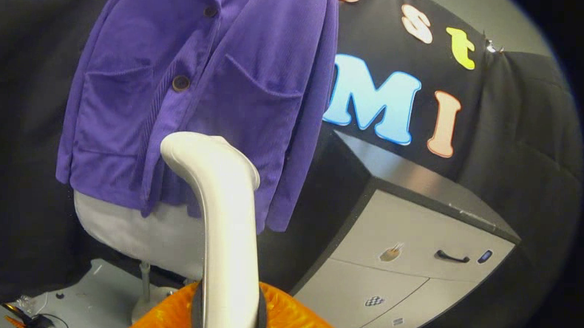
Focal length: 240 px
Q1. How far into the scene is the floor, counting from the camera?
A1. The range from the camera to the floor is 65.7 centimetres.

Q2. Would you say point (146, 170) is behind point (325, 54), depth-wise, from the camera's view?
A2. no

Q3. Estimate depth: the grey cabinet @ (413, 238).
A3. From the lens, the grey cabinet @ (413, 238) is about 33.5 centimetres away.

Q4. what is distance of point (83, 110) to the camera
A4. From the lens, point (83, 110) is about 24.9 centimetres away.

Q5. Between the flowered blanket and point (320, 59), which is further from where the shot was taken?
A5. This image doesn't seem to have a flowered blanket in it.

